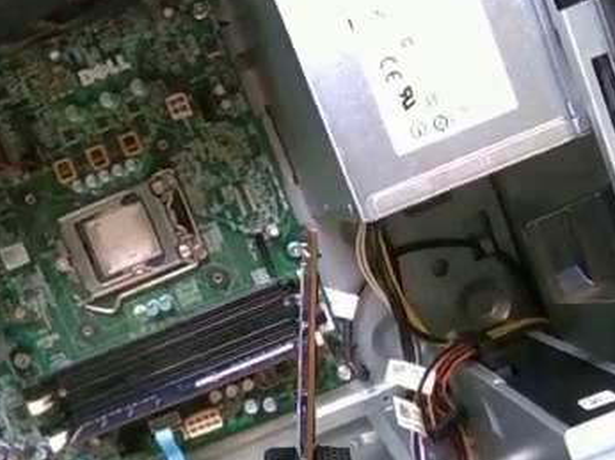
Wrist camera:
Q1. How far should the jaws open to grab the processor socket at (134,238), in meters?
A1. 0.069

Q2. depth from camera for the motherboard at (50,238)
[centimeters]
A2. 37.0

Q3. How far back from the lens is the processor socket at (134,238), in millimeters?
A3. 367

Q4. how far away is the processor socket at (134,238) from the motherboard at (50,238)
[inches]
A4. 1.8

